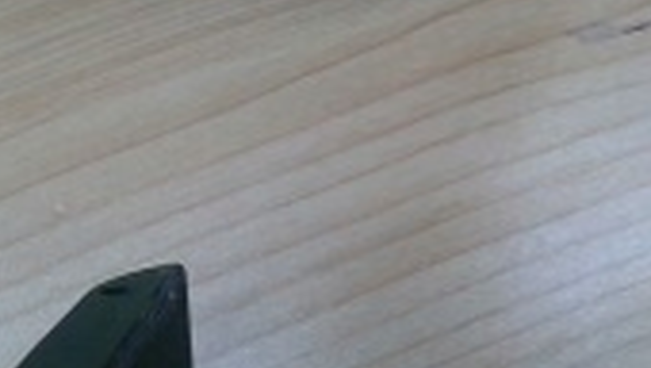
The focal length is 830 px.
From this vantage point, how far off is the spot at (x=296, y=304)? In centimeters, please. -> It's roughly 13.0 cm from the lens.
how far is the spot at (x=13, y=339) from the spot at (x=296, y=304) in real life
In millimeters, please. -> Somewhere around 43 mm.
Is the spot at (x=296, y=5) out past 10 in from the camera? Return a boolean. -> false
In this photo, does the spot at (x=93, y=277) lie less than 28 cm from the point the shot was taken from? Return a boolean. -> true
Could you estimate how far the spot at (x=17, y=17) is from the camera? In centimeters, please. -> It's about 16.5 cm away.
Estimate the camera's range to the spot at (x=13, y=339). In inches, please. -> It's about 4.9 in away.
